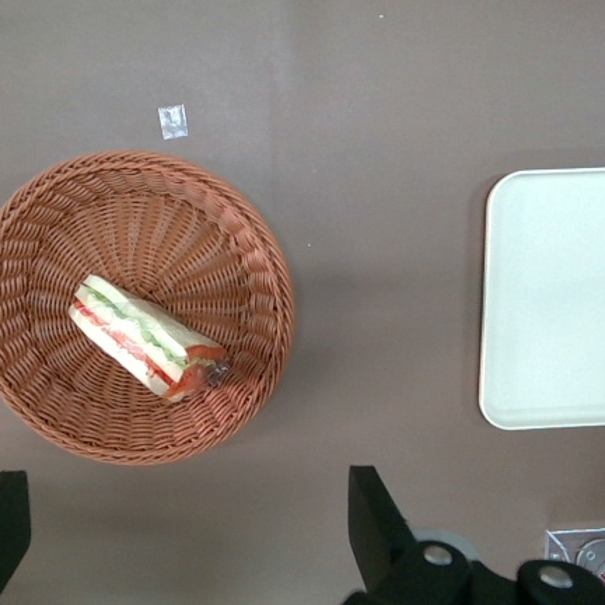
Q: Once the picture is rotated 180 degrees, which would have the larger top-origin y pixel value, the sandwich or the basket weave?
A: the basket weave
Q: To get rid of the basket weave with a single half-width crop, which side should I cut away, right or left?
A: left
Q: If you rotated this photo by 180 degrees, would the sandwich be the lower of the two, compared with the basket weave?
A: no
